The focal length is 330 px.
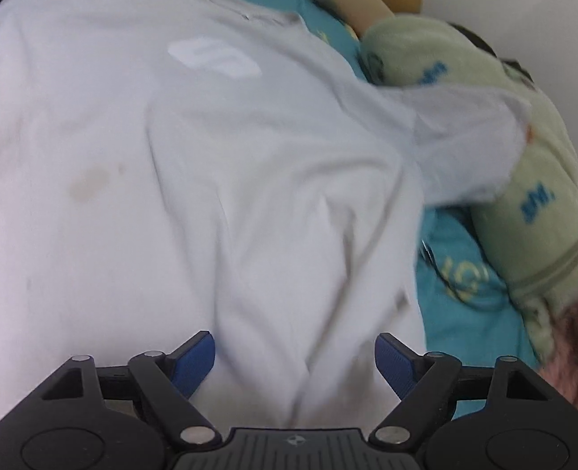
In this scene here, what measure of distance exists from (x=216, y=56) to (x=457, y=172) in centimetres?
31.3

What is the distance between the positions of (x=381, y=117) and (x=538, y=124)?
245 mm

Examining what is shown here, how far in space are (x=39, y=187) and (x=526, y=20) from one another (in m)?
1.543

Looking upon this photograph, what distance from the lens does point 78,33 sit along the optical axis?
9.17 inches

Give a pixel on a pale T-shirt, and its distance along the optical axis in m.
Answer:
(169, 170), 0.203 m

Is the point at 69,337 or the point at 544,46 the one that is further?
the point at 544,46

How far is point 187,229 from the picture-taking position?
0.629 ft

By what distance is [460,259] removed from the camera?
384 mm

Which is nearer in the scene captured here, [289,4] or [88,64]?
[88,64]

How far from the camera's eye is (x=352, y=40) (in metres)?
0.614

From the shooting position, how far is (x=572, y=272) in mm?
334

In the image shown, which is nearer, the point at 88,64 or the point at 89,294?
the point at 89,294

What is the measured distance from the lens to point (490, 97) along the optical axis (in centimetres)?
38.1

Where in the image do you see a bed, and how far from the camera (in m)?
[458,272], 0.369 m

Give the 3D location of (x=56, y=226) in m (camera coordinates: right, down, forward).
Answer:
(-0.133, -0.007, 0.157)

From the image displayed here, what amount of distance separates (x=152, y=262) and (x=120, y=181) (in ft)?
0.184

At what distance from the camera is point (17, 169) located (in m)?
0.157

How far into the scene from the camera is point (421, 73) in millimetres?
442

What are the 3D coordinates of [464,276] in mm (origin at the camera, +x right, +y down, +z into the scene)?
(218, 49, 369)
